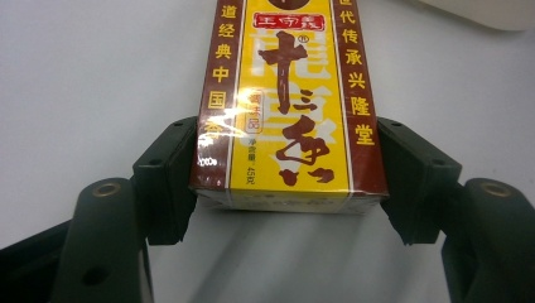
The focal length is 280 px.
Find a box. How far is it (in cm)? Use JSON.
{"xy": [288, 150], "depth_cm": 7.8}
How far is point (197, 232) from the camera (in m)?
0.098
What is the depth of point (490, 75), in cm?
12.8
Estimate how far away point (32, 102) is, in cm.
12.2
